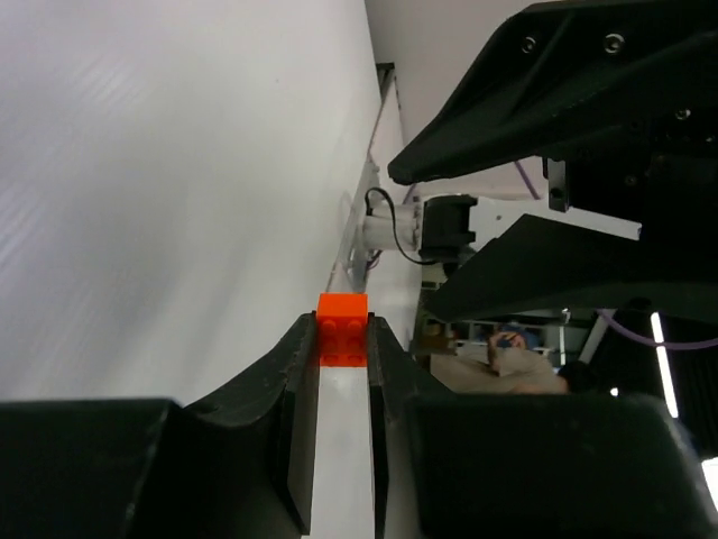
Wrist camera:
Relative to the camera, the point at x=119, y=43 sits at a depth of 8.5 inches.
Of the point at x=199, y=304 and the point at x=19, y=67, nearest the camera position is the point at x=19, y=67.
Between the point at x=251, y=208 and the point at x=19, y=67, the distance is 7.2 inches.
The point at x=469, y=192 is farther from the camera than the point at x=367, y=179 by 13.7 inches.
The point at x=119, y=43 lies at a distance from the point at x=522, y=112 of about 7.8 inches.
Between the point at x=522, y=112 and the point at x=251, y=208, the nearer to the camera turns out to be the point at x=522, y=112.
